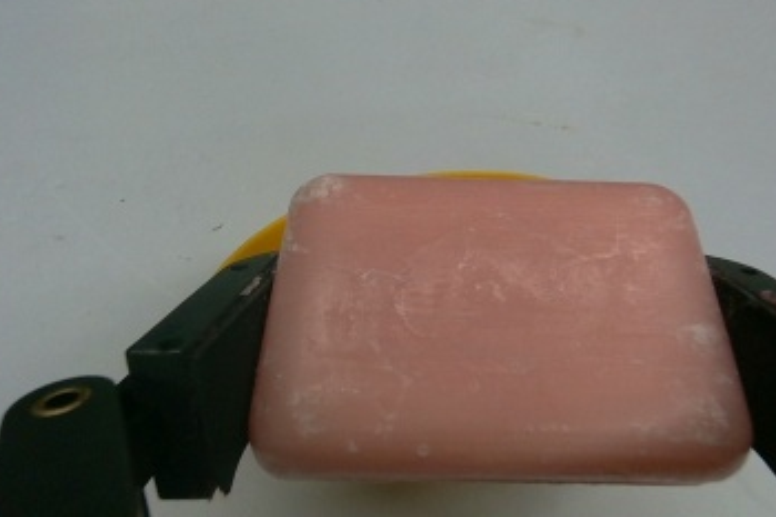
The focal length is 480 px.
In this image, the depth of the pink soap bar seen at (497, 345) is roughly 73 mm.
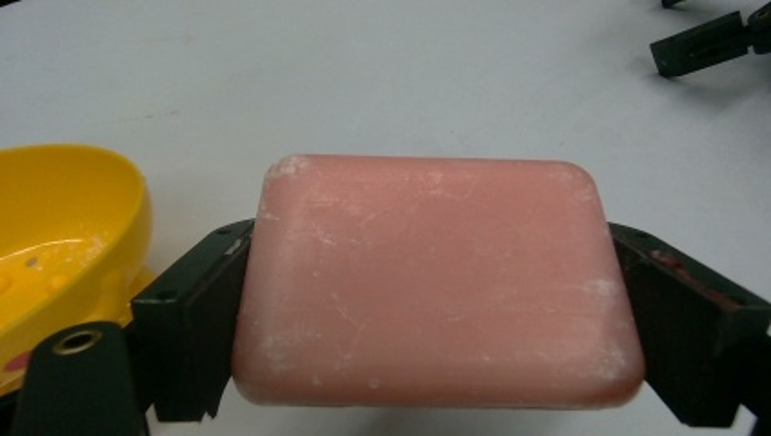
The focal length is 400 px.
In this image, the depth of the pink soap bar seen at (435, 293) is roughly 73 mm.
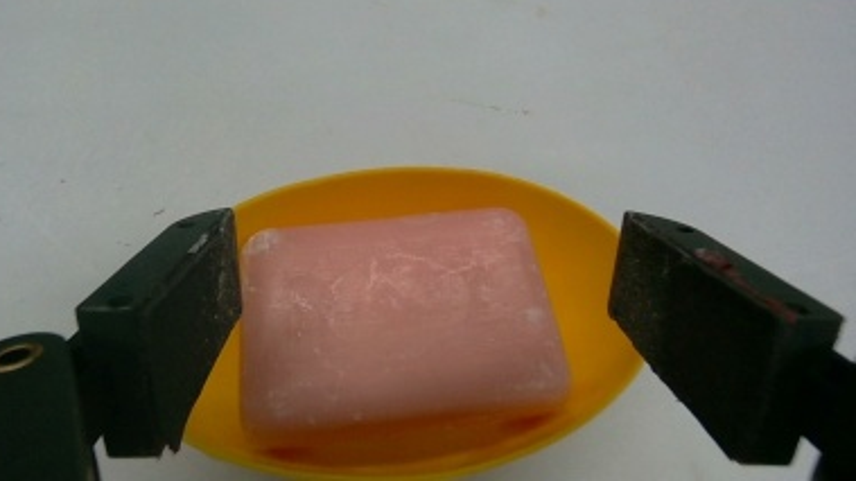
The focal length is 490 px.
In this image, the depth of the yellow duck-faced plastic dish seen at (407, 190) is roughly 137 mm.
